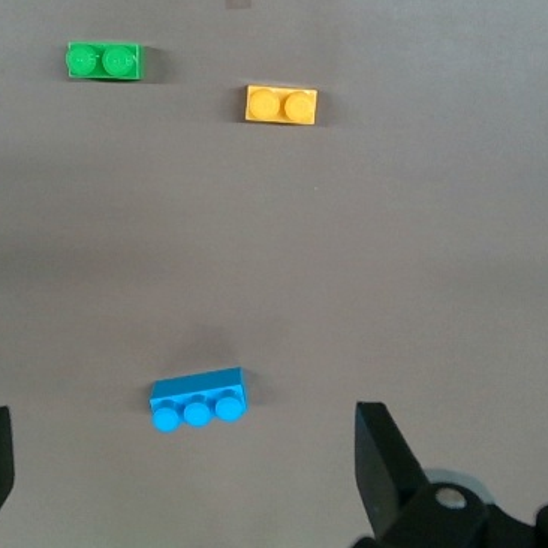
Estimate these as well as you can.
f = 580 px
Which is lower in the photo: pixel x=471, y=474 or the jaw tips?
Pixel x=471, y=474
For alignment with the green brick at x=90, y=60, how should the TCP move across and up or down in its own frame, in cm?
10.5 centimeters to the left / 14.8 centimeters up
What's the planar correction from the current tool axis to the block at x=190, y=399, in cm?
2.3 centimeters to the left / 18.0 centimeters down
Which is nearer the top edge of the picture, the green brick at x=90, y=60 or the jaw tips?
The green brick at x=90, y=60
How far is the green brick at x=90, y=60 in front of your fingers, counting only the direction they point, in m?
Approx. 0.352 meters
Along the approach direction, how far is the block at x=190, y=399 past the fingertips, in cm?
Approx. 40.7 centimeters
